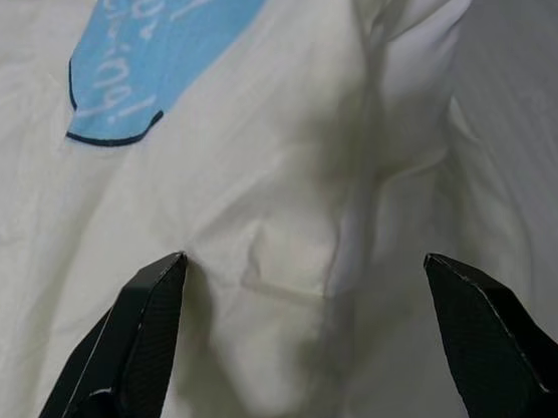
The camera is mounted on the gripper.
### how much deeper in the frame is pixel column 64, row 210 than pixel column 483, row 379
[mm]
Pixel column 64, row 210 is 45 mm farther back.

### how much deeper in the frame is pixel column 16, row 42 than pixel column 316, row 137
[mm]
Pixel column 16, row 42 is 69 mm farther back.

### how much deeper in the frame is pixel column 46, row 235 than pixel column 211, row 361
[mm]
Pixel column 46, row 235 is 20 mm farther back.

### What distance separates pixel column 14, row 360 from the camera? [mm]
112 mm or so.

